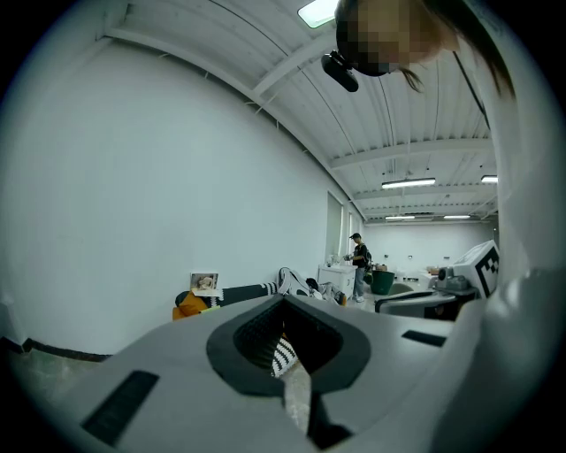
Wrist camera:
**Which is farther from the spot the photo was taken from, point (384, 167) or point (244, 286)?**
Point (384, 167)

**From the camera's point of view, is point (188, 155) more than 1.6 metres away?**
No

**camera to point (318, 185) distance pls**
2.47 metres

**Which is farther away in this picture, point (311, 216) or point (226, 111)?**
Point (311, 216)

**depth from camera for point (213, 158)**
1.04 metres

